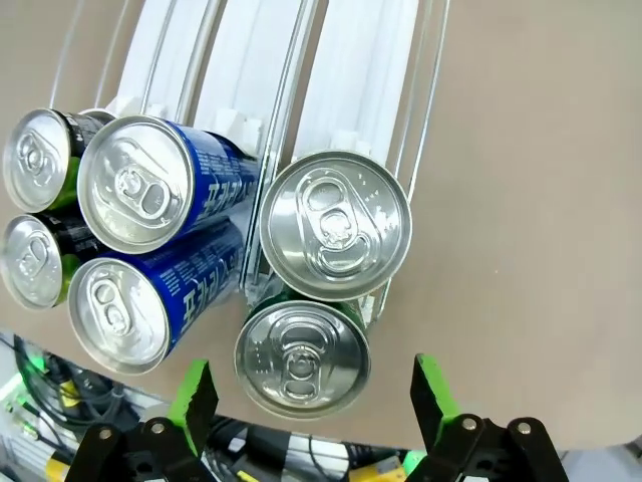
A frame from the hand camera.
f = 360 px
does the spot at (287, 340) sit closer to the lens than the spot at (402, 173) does Yes
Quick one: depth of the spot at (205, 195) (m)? 0.133 m
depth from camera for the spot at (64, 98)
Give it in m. 0.245 m
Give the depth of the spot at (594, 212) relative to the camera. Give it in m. 0.256 m
